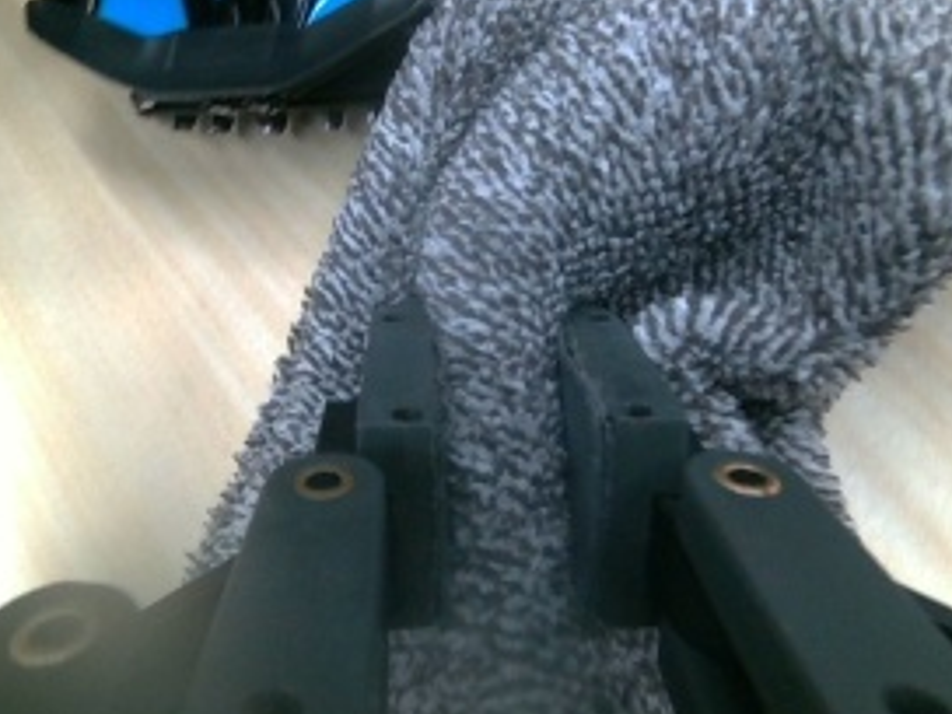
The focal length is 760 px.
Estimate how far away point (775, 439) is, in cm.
9.1
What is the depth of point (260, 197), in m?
0.143
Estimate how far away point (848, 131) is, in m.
0.084
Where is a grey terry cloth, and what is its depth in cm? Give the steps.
Position in the image: (719, 138)
Opposite edges: (375, 122), (837, 492)
Span in pixels = sqrt((837 - 375)**2 + (492 - 122)**2) = 592 px
Actual span ~ 7.4 cm
Depth = focal length * actual span / span in pixels = 760 * 7.4 / 592 = 9.5 cm
